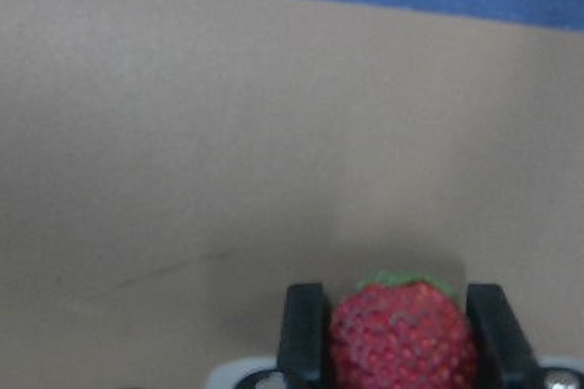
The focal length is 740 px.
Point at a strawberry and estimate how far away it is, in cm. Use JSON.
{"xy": [402, 345], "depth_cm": 12.9}
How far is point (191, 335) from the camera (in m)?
0.154
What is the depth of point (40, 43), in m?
0.137
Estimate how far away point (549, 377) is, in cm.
11.1
